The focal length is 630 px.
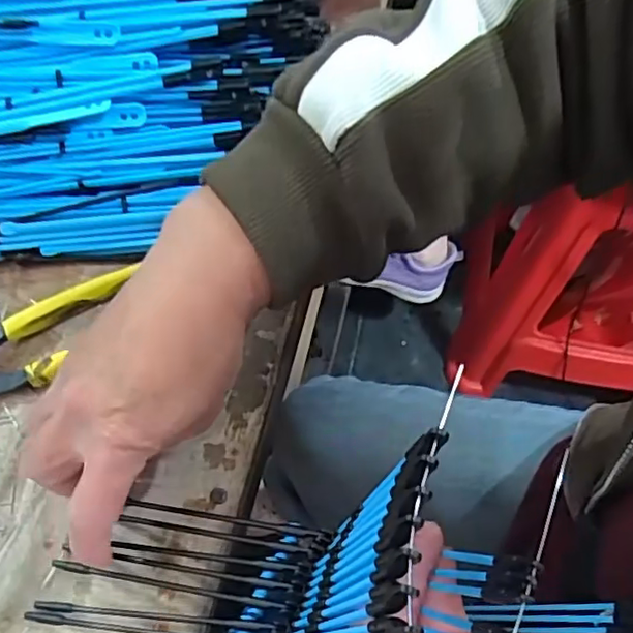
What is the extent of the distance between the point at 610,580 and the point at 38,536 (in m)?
0.25

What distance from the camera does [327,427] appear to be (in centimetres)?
48.0

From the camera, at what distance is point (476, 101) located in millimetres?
265

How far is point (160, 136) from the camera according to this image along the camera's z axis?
1.299ft

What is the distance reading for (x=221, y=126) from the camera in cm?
39.5

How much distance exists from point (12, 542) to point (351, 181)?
0.22 m

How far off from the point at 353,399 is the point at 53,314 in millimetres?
237

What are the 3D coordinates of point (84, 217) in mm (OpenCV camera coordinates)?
(-135, -52, 379)

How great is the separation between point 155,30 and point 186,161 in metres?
0.07

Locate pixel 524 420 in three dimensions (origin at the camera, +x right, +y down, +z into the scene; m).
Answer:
(0.155, 0.083, 0.481)

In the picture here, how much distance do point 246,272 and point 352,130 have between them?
0.201 ft

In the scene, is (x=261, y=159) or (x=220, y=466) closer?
(x=261, y=159)

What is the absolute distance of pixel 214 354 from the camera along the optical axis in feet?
0.82

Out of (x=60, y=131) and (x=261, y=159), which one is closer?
(x=261, y=159)

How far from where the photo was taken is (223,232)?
248mm

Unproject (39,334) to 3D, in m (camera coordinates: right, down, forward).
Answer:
(-0.154, 0.013, 0.349)

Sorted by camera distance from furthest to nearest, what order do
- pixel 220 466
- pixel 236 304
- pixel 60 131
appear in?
pixel 60 131 > pixel 220 466 > pixel 236 304

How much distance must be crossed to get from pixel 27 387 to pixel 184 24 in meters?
0.22

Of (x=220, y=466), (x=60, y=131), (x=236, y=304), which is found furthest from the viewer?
(x=60, y=131)

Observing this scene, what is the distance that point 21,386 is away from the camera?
32.3 cm

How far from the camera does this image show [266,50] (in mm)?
431

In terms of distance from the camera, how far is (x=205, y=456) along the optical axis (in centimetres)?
30.8
